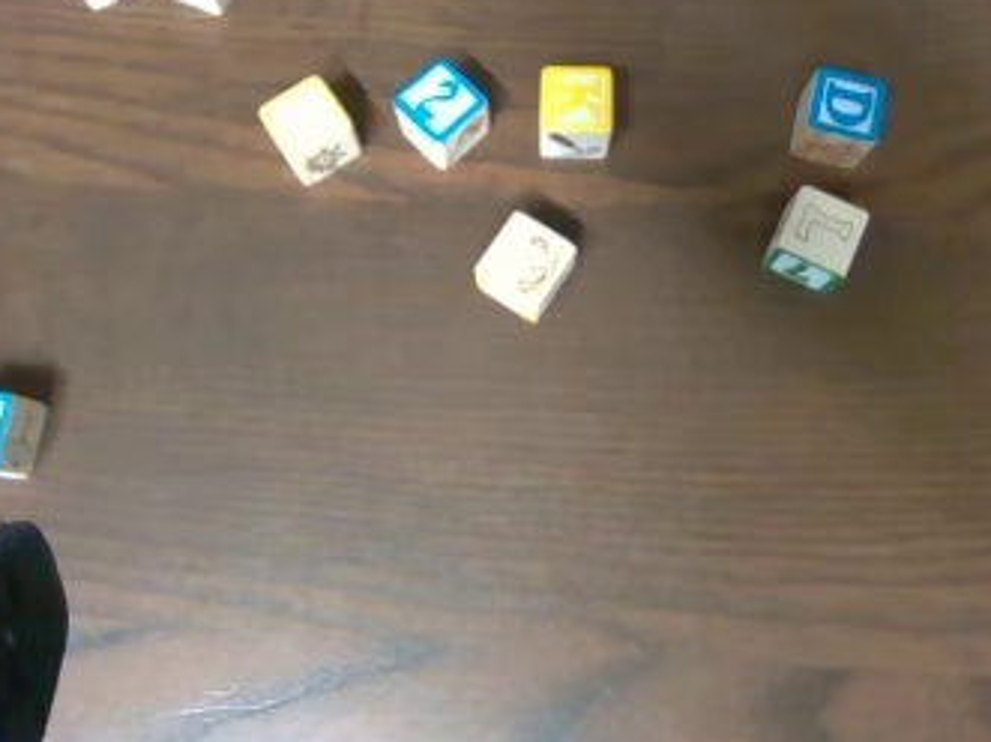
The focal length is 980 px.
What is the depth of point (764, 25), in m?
0.46
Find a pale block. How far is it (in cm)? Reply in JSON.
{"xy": [528, 258], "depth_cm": 38.9}
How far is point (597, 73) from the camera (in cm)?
41.4
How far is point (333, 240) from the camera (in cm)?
42.2
